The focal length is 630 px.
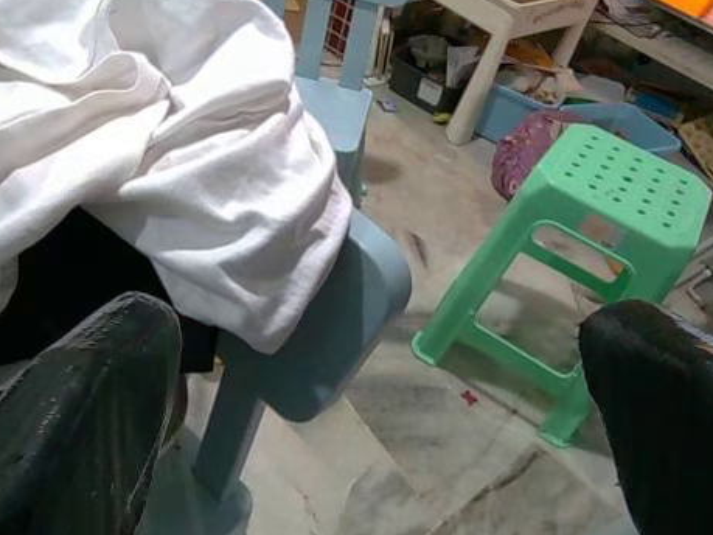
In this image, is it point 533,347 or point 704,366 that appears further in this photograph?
point 533,347

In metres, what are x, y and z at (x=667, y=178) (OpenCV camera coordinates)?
(0.490, -0.141, 1.019)

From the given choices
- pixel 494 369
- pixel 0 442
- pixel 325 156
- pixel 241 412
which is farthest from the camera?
pixel 494 369

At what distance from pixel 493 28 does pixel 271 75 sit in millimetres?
1344

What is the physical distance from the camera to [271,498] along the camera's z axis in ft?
2.999

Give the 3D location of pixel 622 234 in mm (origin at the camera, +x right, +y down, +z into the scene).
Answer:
(378, -47, 918)

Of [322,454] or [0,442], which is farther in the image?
[322,454]

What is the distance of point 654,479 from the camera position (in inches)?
3.30

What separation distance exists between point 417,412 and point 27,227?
0.892m

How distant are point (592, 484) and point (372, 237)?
2.876 ft

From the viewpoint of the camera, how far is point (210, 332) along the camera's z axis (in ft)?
1.152

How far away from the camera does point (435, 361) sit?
1162 millimetres

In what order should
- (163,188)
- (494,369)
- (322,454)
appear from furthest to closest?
(494,369) > (322,454) > (163,188)

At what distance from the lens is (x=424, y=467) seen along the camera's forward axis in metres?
1.014

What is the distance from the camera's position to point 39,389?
6.5cm

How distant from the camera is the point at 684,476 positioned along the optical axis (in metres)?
0.077

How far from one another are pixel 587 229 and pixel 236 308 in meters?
0.736

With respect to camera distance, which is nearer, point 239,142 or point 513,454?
point 239,142

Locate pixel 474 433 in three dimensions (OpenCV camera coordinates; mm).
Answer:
(201, 284, 1084)

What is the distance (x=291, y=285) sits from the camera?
0.338m

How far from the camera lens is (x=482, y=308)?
132.2 cm

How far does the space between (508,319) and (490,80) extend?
671 mm

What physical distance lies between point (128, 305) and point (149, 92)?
0.287 m
